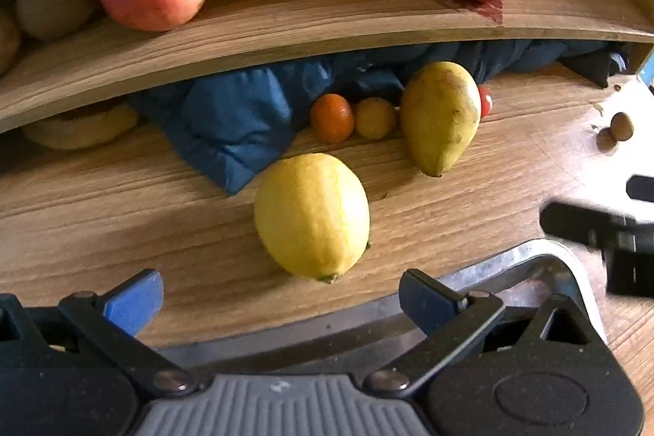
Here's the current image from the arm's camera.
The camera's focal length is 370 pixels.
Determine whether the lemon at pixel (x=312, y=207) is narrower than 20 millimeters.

no

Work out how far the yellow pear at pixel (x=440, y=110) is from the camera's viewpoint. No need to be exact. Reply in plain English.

193 millimeters.

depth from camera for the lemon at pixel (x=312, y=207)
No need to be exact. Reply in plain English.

Close to 161 millimeters.

